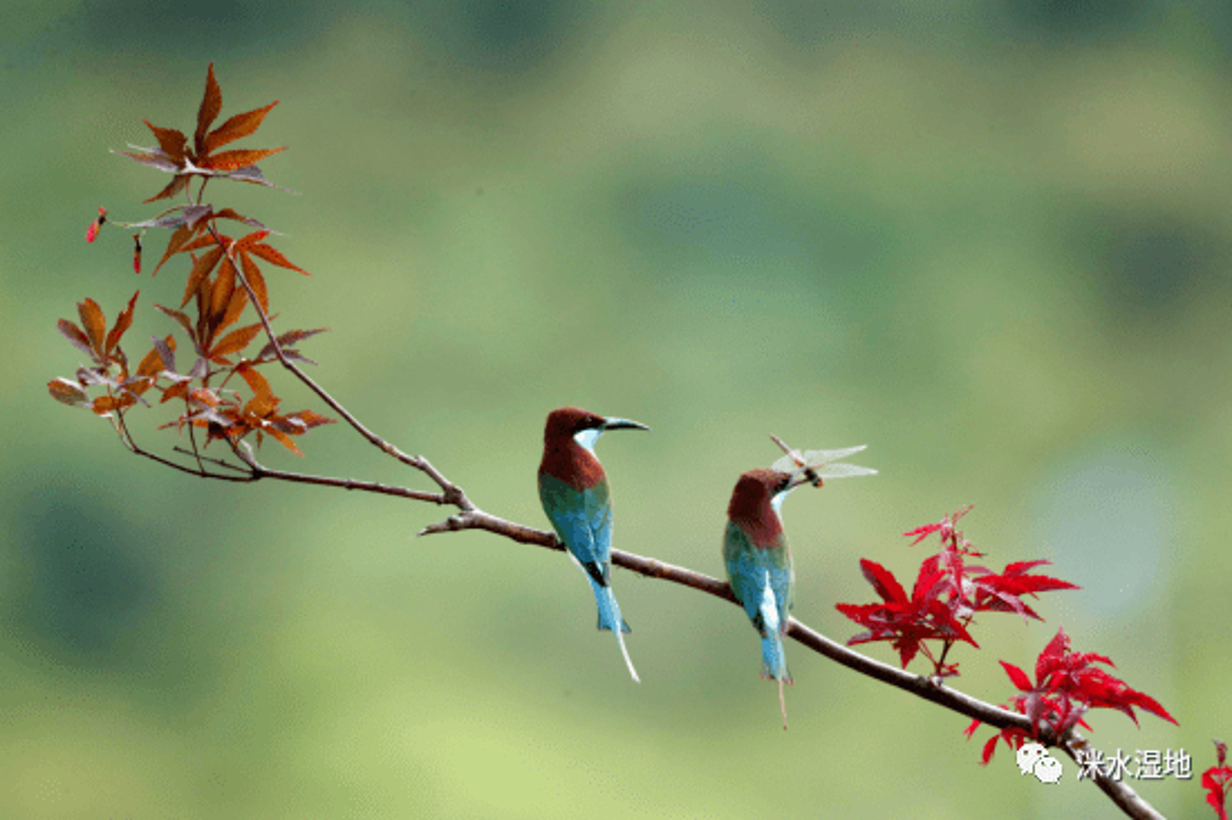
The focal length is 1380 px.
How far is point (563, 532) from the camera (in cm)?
117.8
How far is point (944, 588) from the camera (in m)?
1.202
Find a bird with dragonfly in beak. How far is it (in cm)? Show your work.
Pixel: (771, 545)
Endpoints: (782, 727), (789, 449)
Apparent span = √((789 − 782)² + (727 − 449)²) = 278 px
Actual span ≈ 22.5 cm
Distance = focal length × actual span / apparent span = 1380 × 22.5 / 278 = 111.7 cm
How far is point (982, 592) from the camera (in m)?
1.210
